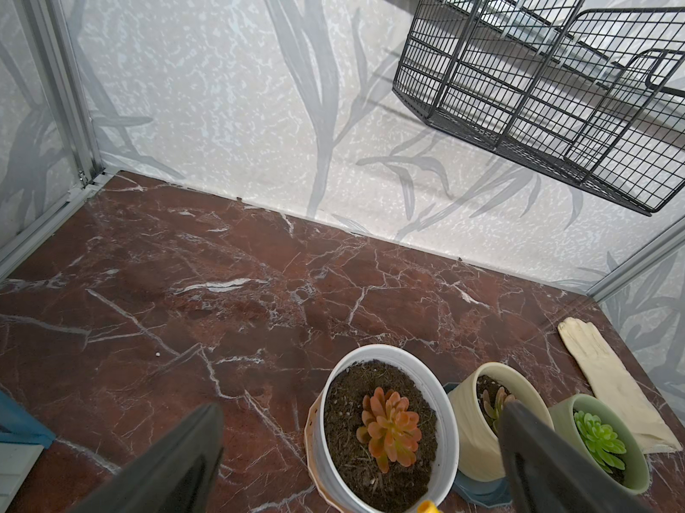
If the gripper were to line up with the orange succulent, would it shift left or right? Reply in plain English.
For the orange succulent, it's right.
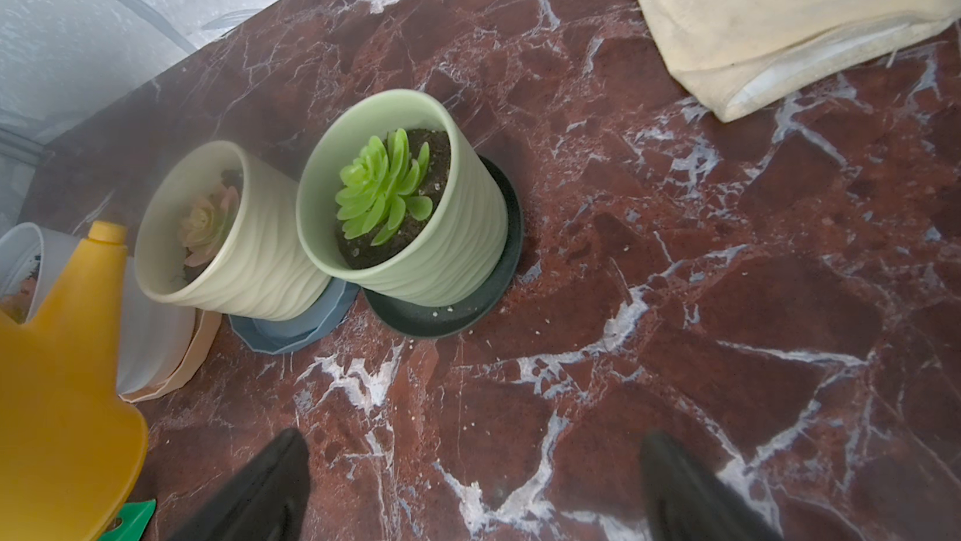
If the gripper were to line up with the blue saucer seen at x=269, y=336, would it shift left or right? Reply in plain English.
For the blue saucer, it's left.
